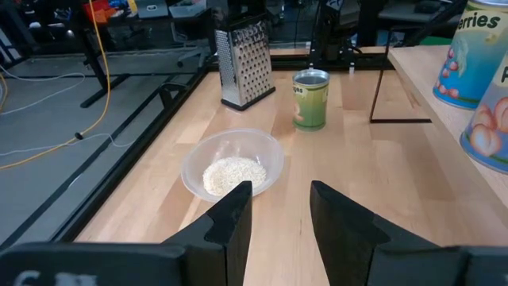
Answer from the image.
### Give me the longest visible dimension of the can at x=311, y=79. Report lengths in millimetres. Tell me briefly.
around 117 mm

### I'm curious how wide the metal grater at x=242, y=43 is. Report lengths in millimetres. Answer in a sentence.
I'd put it at 121 mm.

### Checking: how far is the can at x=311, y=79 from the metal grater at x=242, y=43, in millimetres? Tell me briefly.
About 164 mm, straight-line.

